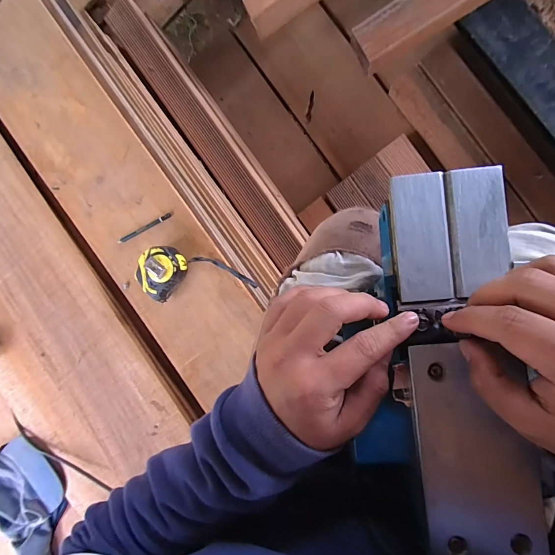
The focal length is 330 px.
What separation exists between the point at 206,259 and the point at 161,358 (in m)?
0.199

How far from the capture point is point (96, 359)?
0.596 m

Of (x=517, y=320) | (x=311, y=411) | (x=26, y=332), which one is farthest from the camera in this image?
(x=26, y=332)

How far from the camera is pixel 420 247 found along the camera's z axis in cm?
22.9

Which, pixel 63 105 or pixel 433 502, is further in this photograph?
pixel 63 105

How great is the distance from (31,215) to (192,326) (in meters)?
0.358

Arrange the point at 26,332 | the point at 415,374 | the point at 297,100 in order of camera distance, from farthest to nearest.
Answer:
the point at 297,100 → the point at 26,332 → the point at 415,374

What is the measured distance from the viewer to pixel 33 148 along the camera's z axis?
0.597 m

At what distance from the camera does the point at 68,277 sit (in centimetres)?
59.1

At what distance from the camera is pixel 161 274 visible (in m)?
0.516

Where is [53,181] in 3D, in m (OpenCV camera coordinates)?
(-0.394, -0.168, 0.591)

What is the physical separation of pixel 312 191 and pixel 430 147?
275 millimetres

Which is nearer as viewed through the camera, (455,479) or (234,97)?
(455,479)

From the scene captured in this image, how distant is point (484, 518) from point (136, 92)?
2.584ft

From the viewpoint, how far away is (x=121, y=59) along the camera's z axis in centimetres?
68.0

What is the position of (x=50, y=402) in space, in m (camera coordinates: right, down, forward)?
(-0.471, 0.259, 0.679)

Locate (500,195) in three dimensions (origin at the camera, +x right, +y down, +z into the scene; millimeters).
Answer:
(153, -56, 228)

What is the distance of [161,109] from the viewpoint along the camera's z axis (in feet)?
2.320

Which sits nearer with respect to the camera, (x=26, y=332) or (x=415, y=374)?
(x=415, y=374)

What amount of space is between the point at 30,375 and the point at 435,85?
105.6 cm

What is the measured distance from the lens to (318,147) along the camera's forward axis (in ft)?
2.692

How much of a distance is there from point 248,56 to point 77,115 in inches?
18.13

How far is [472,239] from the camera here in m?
0.227
